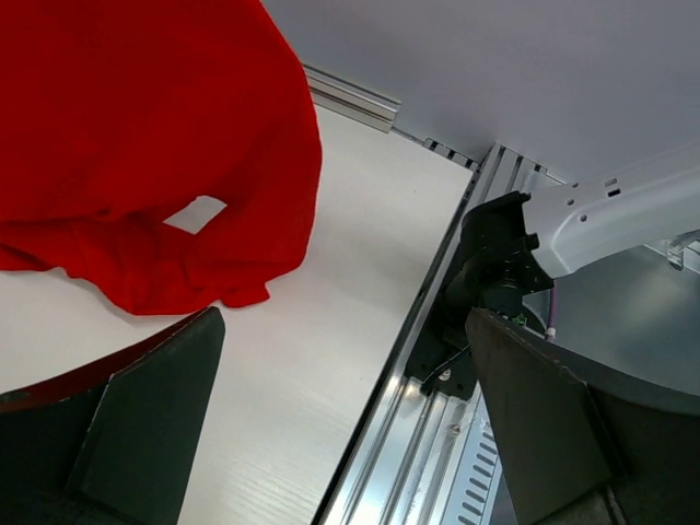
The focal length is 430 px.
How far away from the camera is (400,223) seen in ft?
1.724

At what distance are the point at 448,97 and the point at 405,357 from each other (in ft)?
1.291

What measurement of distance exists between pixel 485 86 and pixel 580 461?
1.965 feet

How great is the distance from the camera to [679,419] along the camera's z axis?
5.7 centimetres

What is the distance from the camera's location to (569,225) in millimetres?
315

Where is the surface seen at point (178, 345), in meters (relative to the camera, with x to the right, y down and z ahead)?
(-0.046, 0.021, 0.112)

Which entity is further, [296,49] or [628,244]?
[296,49]

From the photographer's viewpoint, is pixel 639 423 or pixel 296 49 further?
pixel 296 49

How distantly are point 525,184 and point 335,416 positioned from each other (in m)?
0.434

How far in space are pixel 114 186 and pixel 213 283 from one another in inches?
5.01

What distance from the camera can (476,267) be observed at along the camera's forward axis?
14.09 inches

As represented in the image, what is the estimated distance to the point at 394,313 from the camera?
45.5cm

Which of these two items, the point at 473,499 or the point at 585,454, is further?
the point at 473,499

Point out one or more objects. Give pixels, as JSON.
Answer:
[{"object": "t-shirt", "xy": [142, 142]}]

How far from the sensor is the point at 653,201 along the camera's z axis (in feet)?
0.935

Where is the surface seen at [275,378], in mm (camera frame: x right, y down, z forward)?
(-70, 103, 389)

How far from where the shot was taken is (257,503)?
333mm

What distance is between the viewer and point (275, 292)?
0.436m
